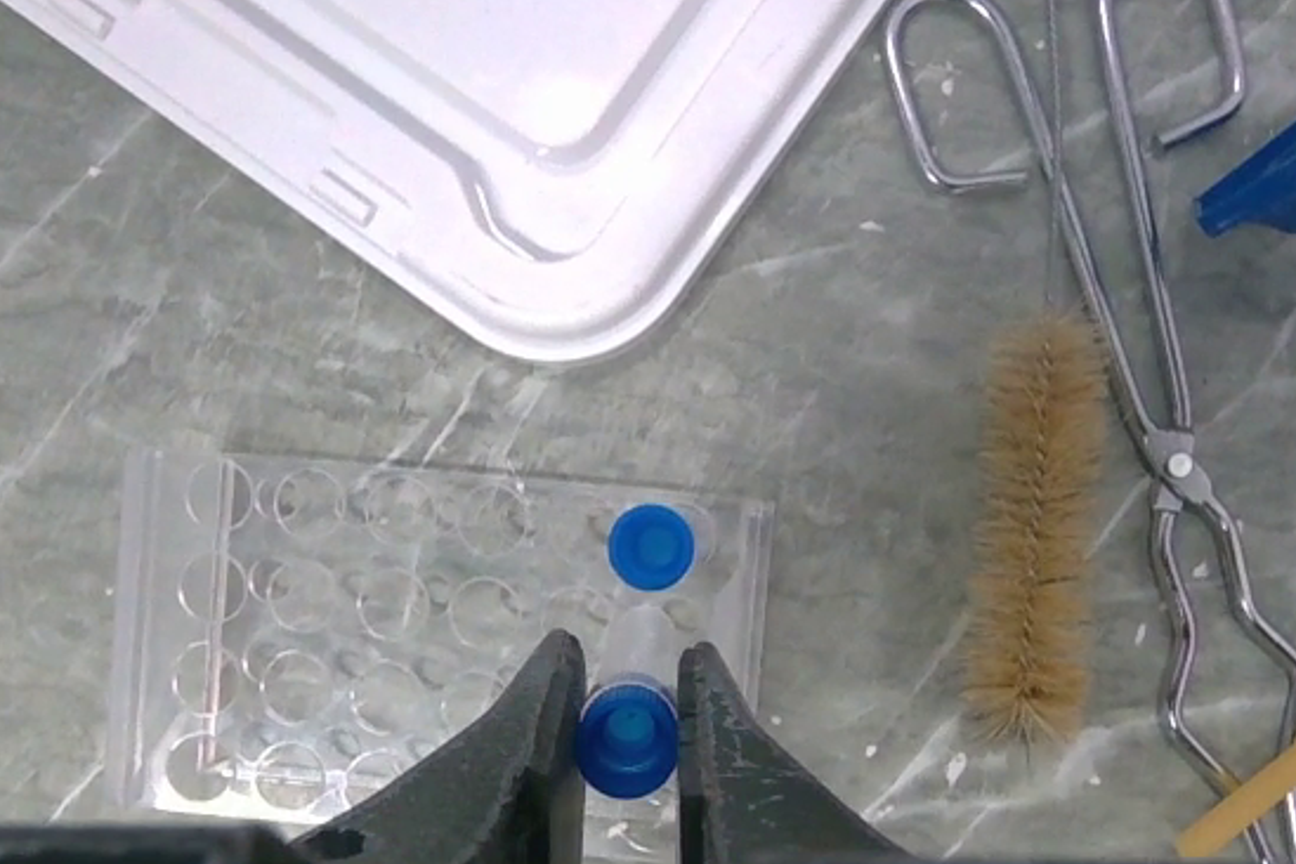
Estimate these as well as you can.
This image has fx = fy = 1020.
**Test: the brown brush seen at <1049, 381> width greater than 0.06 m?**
no

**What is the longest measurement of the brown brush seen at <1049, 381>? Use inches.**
3.5 in

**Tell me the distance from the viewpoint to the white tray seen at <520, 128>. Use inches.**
8.8 in

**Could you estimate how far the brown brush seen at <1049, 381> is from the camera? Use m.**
0.214 m

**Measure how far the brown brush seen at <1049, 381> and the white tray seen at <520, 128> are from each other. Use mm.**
127 mm

